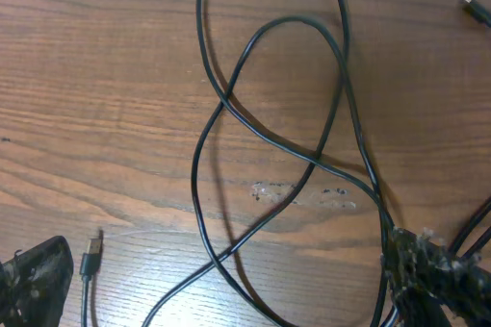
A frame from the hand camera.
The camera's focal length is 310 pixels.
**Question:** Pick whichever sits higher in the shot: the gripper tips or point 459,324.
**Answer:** the gripper tips

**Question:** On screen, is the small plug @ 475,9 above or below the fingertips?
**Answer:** above

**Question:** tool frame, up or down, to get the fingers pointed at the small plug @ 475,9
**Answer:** up

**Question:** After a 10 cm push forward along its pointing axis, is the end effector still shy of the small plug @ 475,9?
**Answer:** yes

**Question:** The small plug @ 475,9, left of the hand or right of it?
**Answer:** right

